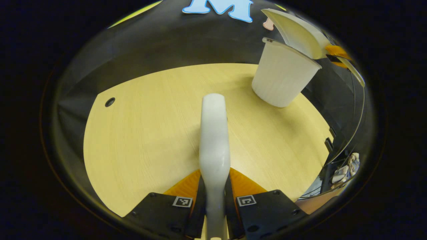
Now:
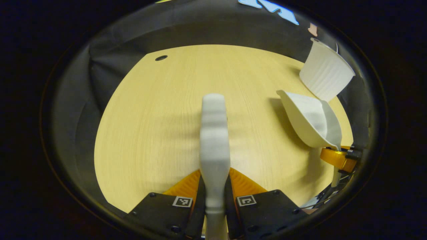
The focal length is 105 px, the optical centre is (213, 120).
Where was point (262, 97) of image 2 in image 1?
hidden
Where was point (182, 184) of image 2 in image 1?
on the gripper
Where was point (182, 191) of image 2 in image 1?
on the gripper
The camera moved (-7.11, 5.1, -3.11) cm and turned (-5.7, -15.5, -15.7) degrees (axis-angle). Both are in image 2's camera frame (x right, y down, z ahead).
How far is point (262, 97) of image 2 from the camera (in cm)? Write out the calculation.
Same point in image 1: hidden, so can't triangulate
Estimated depth ≈ 25.3 cm
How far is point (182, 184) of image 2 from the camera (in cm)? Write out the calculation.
Same point in image 1: it moves with the camera, so can't triangulate
Estimated depth ≈ 9.5 cm
